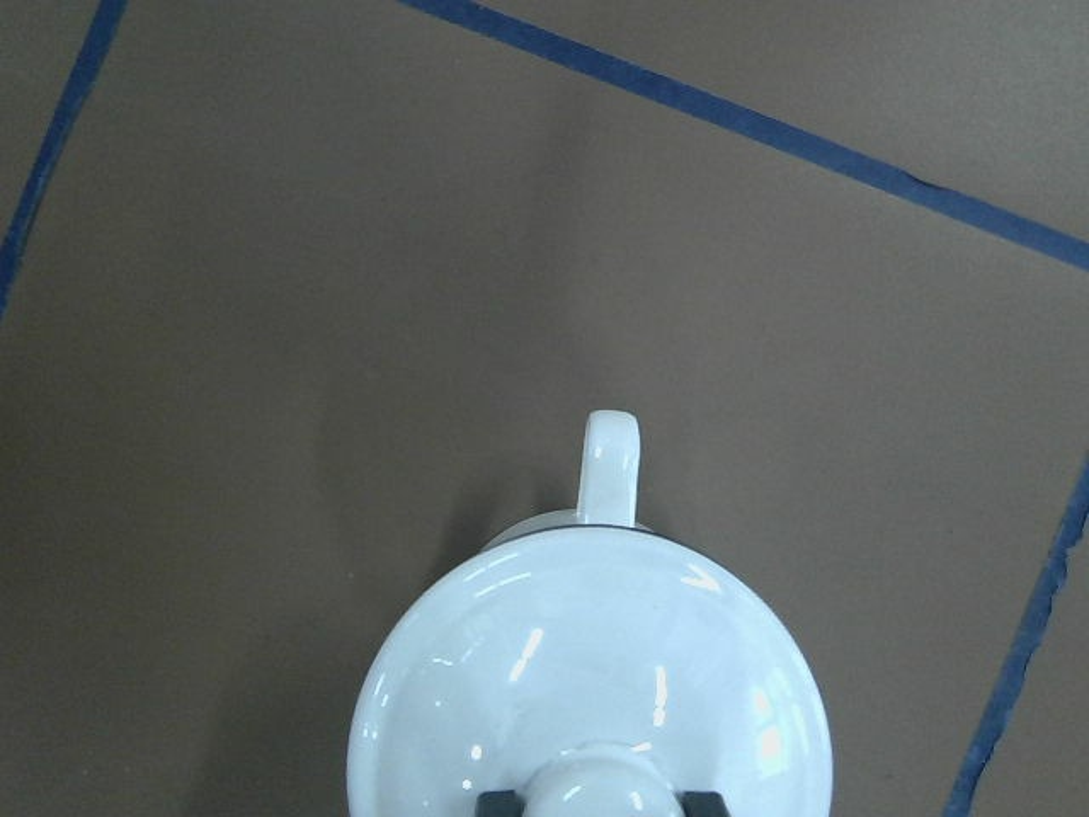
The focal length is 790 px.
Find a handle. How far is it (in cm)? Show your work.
Location: (610, 450)
Edges: (582, 466), (636, 470)
Span in pixels = √((636 - 582)² + (470 - 466)²) = 54 px
Physical span ≈ 1.5 cm
Distance from the camera = focal length × physical span / span in pixels = 790 × 1.5 / 54 = 21.9 cm
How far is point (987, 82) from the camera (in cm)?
28.9
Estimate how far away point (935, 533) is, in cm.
29.0
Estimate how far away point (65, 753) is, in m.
0.294
